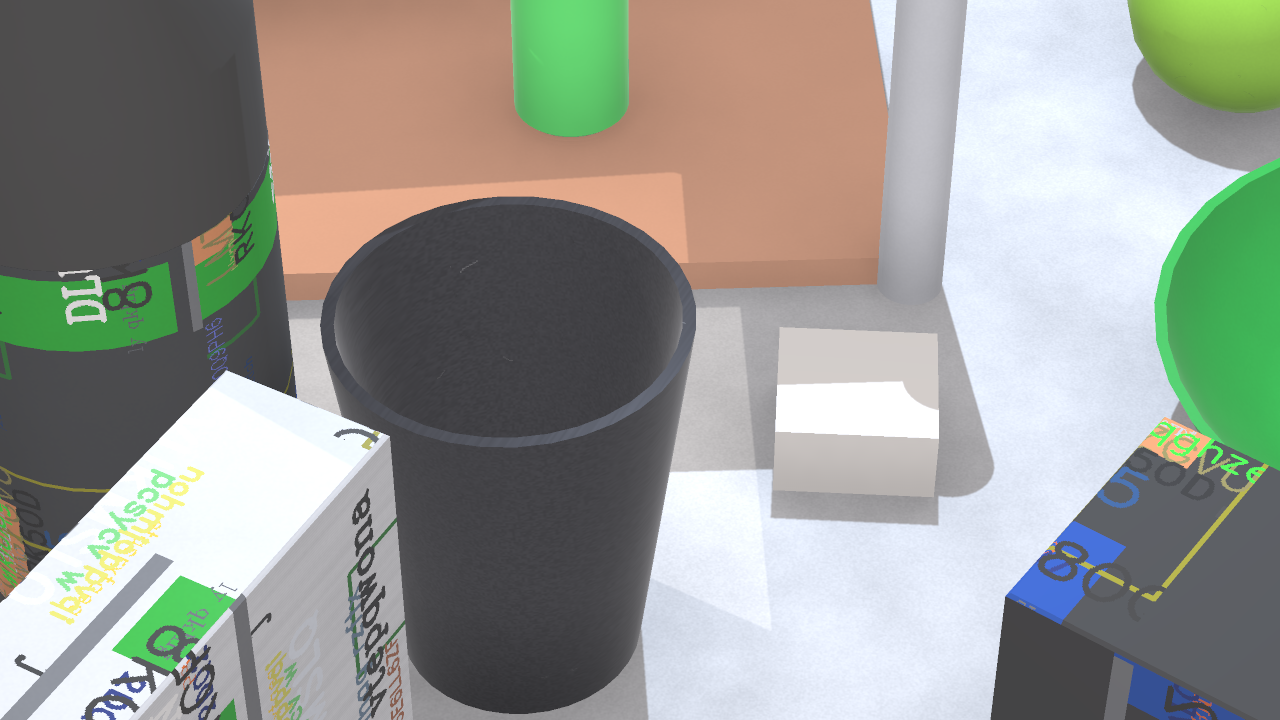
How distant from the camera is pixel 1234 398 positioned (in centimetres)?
76.3

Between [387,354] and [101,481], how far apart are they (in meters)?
0.084

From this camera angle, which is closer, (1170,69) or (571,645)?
(571,645)

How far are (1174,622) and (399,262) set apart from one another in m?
0.194

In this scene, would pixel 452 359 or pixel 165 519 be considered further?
pixel 452 359

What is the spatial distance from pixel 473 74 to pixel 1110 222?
19.0cm

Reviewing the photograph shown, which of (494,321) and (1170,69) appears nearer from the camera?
(494,321)

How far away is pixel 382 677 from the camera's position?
0.571 m

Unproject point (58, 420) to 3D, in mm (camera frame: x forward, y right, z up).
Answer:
(621, -121, -13)

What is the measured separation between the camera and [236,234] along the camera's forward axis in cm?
61.0

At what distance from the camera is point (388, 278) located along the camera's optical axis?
681mm

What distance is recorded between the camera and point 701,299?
2.664 feet

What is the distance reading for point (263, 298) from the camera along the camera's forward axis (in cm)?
63.1

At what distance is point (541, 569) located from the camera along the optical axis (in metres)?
0.660

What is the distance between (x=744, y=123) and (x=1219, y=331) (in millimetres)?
157

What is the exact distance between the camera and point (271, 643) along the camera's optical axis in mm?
523

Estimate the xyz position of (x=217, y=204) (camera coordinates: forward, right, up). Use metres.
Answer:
(0.600, -0.085, 0.031)
